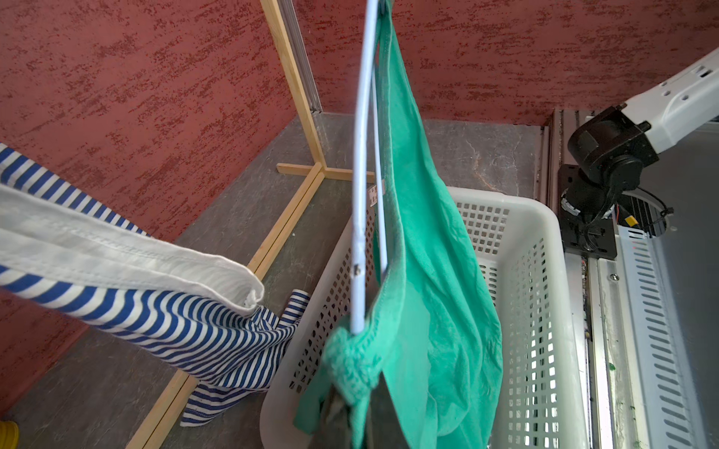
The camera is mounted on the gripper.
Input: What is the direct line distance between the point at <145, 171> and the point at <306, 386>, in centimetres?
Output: 52.1 cm
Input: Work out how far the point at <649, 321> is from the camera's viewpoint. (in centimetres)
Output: 32.0 cm
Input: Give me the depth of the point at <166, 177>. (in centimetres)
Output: 55.5 cm
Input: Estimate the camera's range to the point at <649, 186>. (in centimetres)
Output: 43.8 cm
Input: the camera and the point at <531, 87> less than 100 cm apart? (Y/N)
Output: Y
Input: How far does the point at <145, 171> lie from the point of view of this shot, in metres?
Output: 0.517 m
